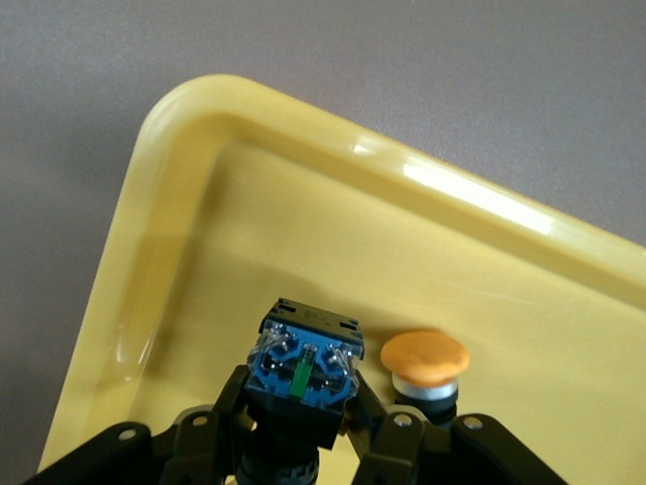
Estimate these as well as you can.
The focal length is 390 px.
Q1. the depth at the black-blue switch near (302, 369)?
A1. 4.9 inches

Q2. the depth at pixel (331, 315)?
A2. 5.9 inches

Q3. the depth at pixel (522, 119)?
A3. 6.9 inches

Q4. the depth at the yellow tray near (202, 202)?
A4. 7.3 inches

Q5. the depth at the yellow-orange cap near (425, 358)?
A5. 6.7 inches

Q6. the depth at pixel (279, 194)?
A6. 7.2 inches

